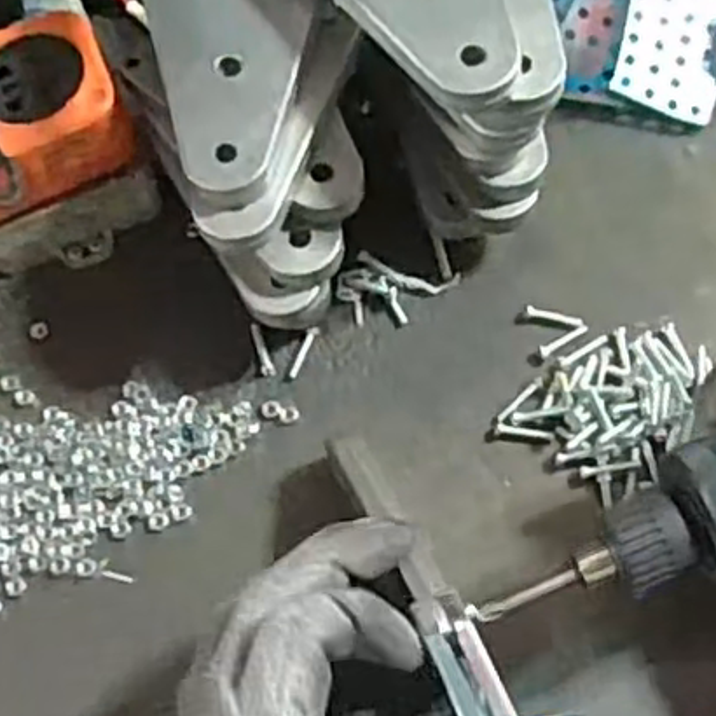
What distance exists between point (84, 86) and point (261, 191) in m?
0.092

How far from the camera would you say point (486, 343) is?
0.419 metres

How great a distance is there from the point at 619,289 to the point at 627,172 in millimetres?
58

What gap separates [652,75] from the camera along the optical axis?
45.6 centimetres

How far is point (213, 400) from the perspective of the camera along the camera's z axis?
0.414 metres

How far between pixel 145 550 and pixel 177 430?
0.157ft

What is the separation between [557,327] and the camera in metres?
0.414

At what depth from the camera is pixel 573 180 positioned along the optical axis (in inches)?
17.80

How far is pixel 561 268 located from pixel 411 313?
0.064m

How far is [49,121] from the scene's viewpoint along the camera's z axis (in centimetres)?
39.5

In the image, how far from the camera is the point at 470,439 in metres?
0.401

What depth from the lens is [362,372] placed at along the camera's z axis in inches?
16.50

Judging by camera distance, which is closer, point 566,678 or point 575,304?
point 566,678

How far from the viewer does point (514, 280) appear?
42.9 cm

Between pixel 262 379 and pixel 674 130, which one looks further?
pixel 674 130

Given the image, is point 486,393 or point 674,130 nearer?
point 486,393

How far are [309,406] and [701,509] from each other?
166 mm

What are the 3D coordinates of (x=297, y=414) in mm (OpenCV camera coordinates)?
(-23, 22, 411)

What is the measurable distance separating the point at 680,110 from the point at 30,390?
0.294 metres

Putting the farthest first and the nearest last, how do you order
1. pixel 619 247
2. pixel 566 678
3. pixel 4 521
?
1. pixel 619 247
2. pixel 4 521
3. pixel 566 678

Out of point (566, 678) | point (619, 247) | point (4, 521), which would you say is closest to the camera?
point (566, 678)

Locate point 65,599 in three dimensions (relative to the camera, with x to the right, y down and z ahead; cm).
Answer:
(-10.7, 8.9, 38.5)

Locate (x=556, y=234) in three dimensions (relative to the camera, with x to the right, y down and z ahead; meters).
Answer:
(0.082, -0.050, 0.440)
